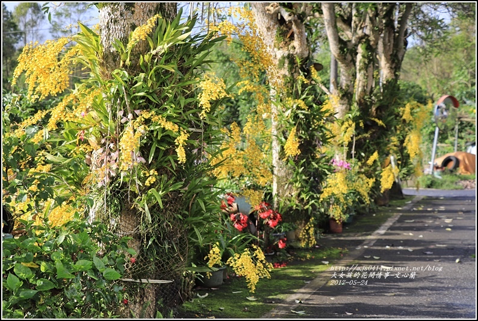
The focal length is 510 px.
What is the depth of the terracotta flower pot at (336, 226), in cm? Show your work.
Edge pixels: (334, 219), (334, 233)
Physical size: about 24.9 cm
Size in the image = 233 - 219 = 14 px
Distance = focal length * physical size / size in the image = 510 * 24.9 / 14 = 907.1 cm
